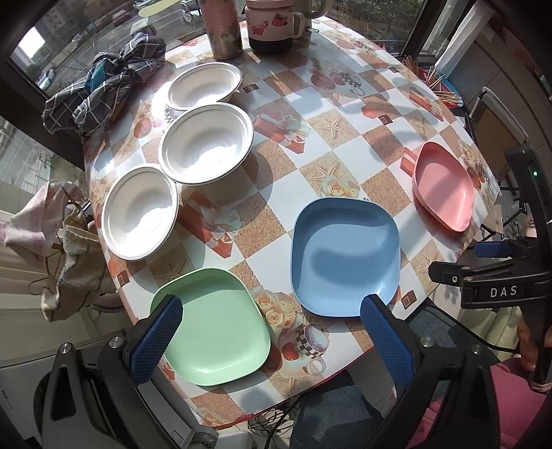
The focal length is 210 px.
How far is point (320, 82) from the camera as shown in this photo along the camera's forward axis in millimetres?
286

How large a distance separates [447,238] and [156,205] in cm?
43.8

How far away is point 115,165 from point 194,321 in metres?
0.278

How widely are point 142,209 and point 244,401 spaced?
300 mm

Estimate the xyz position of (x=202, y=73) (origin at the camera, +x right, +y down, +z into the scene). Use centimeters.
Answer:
(-12.0, -28.3, 27.8)

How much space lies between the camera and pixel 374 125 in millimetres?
274

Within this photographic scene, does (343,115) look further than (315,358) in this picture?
Yes

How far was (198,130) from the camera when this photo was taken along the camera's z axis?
27.0 cm

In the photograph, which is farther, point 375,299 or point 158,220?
point 158,220

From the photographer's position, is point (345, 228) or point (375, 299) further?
point (345, 228)

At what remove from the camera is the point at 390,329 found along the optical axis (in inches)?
2.79

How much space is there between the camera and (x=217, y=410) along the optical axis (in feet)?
0.720

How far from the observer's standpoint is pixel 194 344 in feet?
0.772

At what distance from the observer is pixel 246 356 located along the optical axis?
23.1 centimetres

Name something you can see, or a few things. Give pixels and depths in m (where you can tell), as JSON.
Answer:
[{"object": "green plate", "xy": [220, 327], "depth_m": 0.239}, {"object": "checked cloth", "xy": [103, 90]}, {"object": "mug", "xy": [276, 24]}, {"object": "blue plate", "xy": [345, 255], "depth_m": 0.249}, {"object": "worktop", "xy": [345, 114], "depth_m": 0.276}]

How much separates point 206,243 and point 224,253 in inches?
1.02

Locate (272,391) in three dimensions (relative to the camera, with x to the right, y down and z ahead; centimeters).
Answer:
(0.2, 20.5, 22.6)

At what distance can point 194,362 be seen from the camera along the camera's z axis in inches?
9.08
